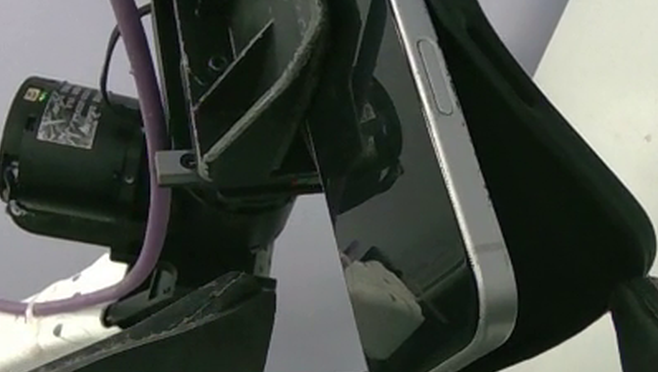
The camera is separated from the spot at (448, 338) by fourteen centimetres.
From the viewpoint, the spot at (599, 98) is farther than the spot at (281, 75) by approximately forty-one centimetres.
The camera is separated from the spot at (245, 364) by fourteen centimetres.
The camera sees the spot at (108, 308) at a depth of thirty-nine centimetres.
